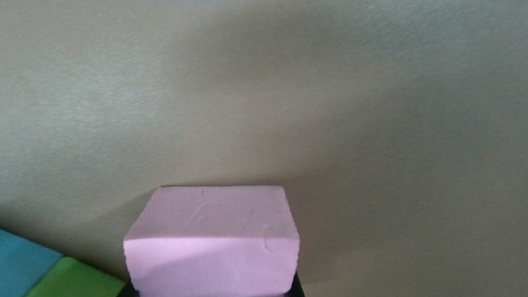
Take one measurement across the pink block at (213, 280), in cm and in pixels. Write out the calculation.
True size: about 5.8 cm
Opposite edges: (132, 280), (291, 280)
Apparent size = 291 - 132 = 159 px
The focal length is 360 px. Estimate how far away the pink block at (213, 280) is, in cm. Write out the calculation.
Depth = focal length * true size / apparent size = 360 * 5.8 / 159 = 13.1 cm
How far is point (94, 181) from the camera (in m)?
0.182
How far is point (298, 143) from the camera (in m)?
0.178
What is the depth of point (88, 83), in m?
0.171
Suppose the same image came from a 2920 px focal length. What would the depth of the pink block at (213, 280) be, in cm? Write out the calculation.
Depth = focal length * true size / apparent size = 2920 * 5.8 / 159 = 106.5 cm
